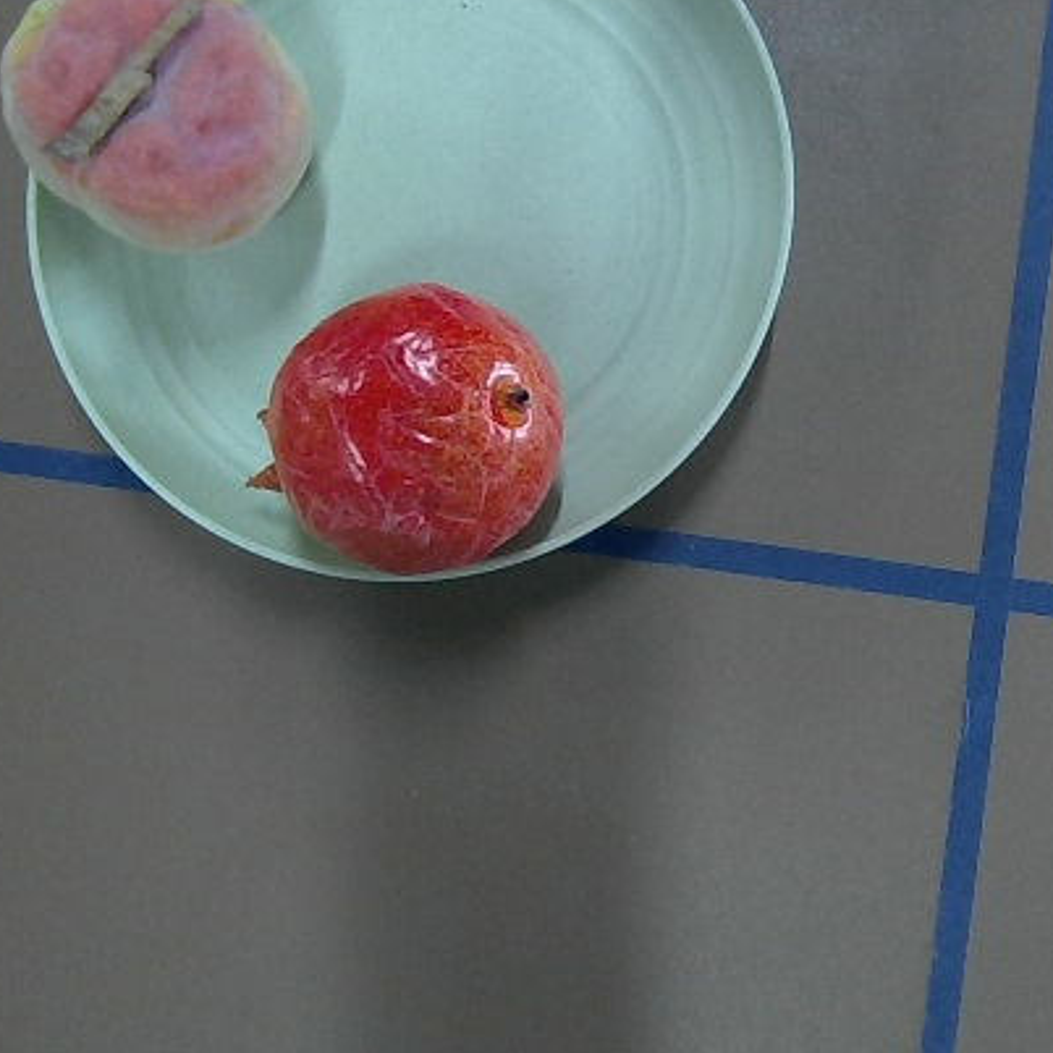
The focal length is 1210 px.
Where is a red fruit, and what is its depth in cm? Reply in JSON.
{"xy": [412, 420], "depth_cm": 30.8}
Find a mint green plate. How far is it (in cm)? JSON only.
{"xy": [554, 124], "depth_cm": 38.6}
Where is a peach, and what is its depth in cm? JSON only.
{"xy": [155, 106], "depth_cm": 32.1}
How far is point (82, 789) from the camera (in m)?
0.38
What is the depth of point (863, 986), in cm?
36.8
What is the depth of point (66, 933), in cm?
38.0
